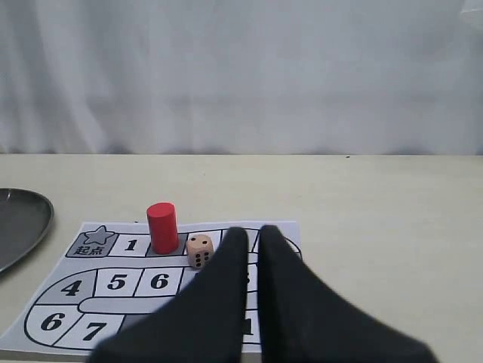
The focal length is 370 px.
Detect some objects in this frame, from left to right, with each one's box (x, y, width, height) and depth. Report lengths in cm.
- dark gray plate: [0, 188, 54, 84]; 54.6 cm
- white board game mat: [0, 221, 301, 139]; 42.9 cm
- red cylinder: [146, 203, 33, 51]; 44.2 cm
- wooden dice: [186, 234, 28, 34]; 42.8 cm

